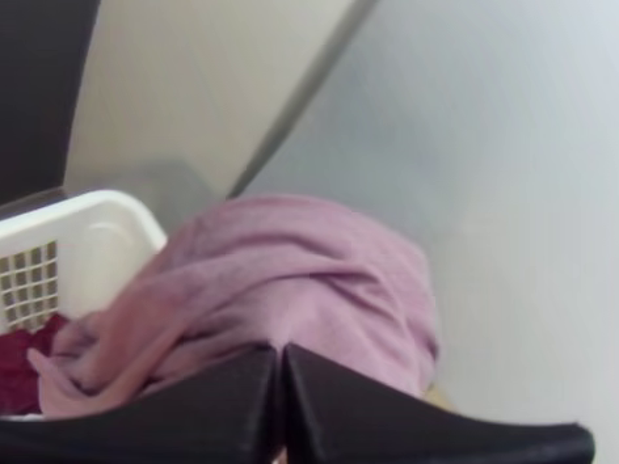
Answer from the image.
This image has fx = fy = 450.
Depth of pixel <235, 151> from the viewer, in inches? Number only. 27.7
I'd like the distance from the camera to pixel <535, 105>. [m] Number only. 0.400
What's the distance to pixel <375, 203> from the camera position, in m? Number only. 0.565
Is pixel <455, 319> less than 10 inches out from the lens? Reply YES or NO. NO.
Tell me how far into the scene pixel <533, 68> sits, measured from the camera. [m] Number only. 0.389
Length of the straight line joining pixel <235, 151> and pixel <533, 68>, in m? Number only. 0.464
